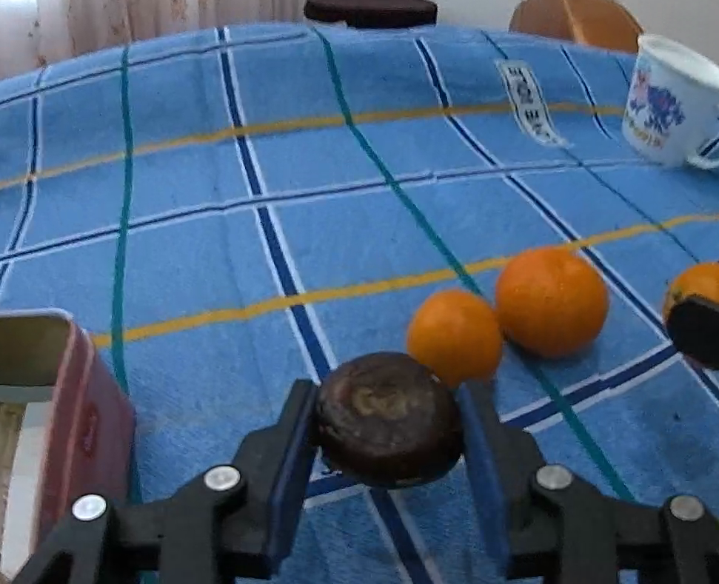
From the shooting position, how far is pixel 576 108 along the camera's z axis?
0.348m

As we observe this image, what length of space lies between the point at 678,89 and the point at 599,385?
0.897 feet

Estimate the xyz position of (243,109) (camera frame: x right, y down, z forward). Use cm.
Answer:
(-8.1, -12.5, 28.8)

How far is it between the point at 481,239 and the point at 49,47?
3.994 feet

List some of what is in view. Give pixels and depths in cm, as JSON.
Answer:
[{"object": "open pink tin", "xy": [95, 409], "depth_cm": 11.5}, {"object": "dark brown round fruit", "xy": [389, 420], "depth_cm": 10.2}]

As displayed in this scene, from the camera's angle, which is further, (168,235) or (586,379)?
(168,235)

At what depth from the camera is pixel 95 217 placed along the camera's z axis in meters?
0.227

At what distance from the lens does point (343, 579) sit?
11.2cm

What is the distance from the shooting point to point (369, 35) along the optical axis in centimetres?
31.1

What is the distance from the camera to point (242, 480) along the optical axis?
78mm

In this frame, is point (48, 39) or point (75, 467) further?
point (48, 39)

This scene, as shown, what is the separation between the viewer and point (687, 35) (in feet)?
5.548

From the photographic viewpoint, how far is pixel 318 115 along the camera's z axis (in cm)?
30.0

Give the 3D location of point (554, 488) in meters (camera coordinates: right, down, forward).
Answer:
(0.035, 0.036, 0.072)

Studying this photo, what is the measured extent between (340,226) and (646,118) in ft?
0.951

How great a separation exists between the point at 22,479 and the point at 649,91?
0.463 meters

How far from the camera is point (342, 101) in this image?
30.5 cm

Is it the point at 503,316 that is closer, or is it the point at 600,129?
the point at 503,316
